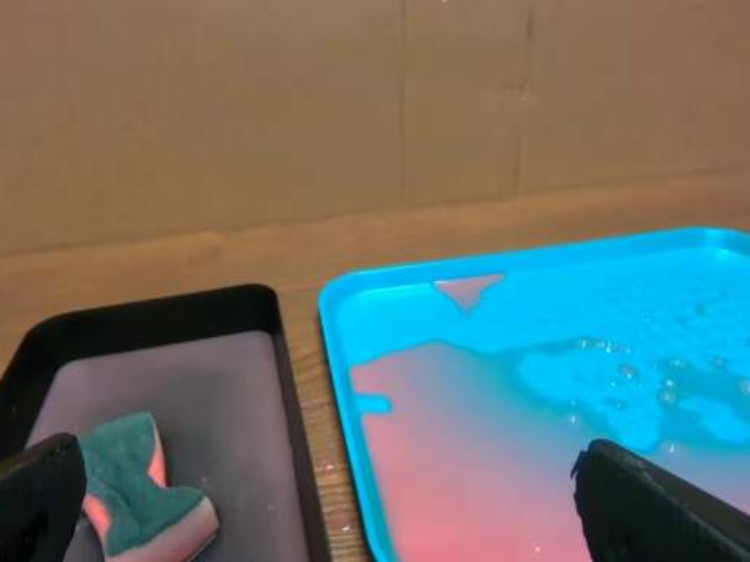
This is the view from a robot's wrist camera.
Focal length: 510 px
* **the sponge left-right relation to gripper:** Left.
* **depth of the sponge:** 239 millimeters.
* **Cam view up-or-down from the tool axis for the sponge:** Down.
